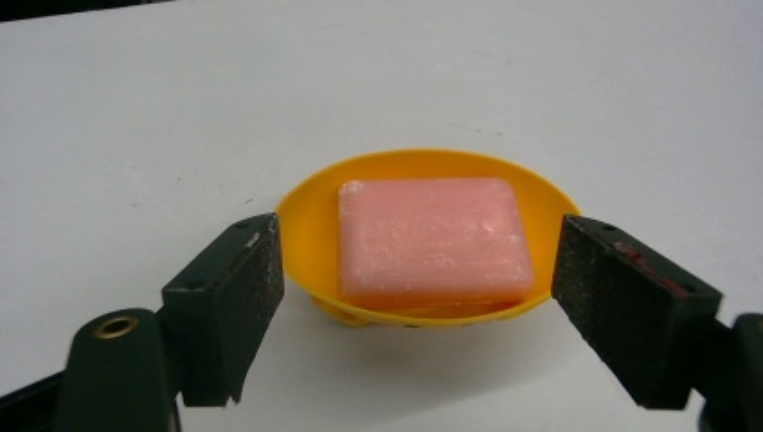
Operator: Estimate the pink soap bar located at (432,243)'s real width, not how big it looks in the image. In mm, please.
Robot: 52 millimeters.
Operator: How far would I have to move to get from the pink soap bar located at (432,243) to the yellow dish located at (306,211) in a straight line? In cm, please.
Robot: 5.5 centimeters.
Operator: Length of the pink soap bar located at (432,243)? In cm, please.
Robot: 7.3 centimeters.
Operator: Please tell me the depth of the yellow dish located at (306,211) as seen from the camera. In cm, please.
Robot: 16.6 centimeters.
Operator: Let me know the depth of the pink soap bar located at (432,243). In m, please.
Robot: 0.152 meters.
